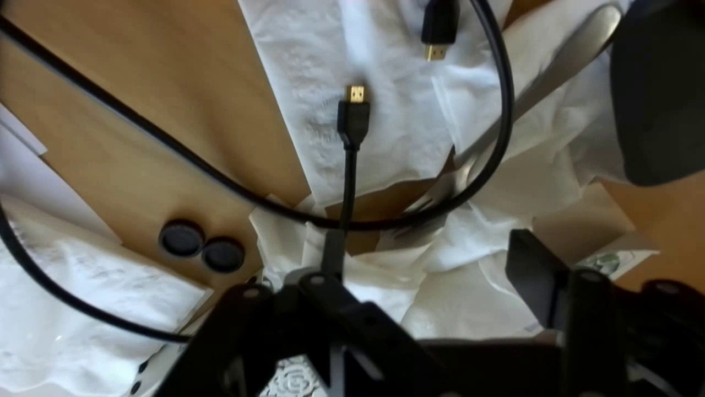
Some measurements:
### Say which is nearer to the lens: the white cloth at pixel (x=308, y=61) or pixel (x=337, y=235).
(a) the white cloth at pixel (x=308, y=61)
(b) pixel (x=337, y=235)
b

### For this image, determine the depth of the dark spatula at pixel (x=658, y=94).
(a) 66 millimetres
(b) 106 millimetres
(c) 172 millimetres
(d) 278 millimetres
d

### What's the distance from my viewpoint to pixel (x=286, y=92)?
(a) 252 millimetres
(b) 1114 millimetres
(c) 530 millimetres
a

